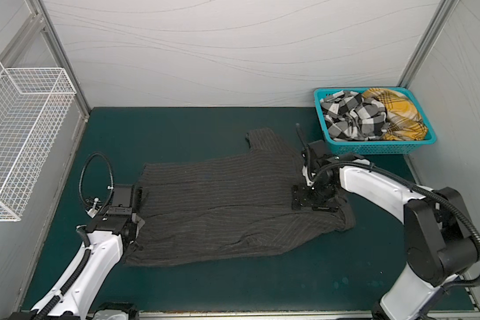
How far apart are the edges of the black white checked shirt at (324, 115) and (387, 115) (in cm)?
20.0
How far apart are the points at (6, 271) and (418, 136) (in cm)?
124.4
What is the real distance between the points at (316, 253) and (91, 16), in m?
0.966
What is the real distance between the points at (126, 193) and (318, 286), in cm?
54.3
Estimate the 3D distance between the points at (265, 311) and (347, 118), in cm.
68.1
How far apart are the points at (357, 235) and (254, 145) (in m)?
0.419
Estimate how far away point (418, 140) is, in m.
1.036
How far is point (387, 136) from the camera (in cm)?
108.0
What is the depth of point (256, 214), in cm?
95.5
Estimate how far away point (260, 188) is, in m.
1.016
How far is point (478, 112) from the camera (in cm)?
86.2
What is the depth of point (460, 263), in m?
0.482
